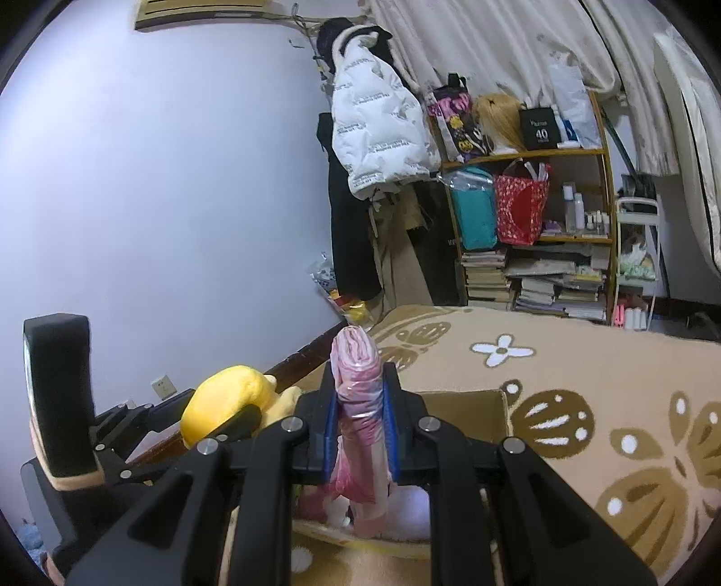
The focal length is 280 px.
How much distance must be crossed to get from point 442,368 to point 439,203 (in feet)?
3.27

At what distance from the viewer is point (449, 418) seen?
0.26 metres

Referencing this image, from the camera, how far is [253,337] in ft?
3.90

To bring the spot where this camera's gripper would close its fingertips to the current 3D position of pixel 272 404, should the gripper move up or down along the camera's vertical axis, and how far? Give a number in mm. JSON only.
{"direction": "down", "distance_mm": 40}

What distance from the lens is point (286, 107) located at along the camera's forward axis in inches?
44.57

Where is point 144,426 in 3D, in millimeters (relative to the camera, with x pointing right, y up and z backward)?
(-151, -89, -135)

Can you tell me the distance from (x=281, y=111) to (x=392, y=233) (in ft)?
2.77

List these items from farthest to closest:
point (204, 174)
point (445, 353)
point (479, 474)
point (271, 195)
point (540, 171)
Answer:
point (271, 195)
point (204, 174)
point (540, 171)
point (445, 353)
point (479, 474)

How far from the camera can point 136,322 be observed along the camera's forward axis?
0.83 metres

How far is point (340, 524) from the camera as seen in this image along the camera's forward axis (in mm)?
204

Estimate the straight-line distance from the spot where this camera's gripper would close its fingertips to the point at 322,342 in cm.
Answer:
133.7

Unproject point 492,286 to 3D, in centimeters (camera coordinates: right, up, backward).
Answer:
(56.7, 5.5, -109.4)

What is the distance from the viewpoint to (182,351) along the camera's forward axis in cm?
97.0

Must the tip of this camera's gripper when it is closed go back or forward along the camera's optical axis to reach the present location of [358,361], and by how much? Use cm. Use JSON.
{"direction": "back", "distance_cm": 2.4}

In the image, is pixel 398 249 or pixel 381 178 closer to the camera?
pixel 381 178

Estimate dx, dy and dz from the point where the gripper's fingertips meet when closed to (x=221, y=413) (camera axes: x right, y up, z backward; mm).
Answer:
(-96, -42, -33)

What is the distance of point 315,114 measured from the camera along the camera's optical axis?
124.0cm

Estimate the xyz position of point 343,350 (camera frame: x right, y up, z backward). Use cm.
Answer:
(-0.7, -2.0, -11.0)

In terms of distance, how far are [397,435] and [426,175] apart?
960 mm

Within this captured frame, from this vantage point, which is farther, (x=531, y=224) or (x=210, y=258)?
(x=210, y=258)

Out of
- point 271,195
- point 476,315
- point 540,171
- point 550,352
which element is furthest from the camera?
point 271,195

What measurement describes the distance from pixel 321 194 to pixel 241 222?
439 mm

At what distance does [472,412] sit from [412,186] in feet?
3.56

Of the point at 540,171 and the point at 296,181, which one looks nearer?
the point at 540,171

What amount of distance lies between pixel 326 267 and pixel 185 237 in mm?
653

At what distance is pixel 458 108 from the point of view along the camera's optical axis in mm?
837

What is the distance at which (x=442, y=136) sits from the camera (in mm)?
939
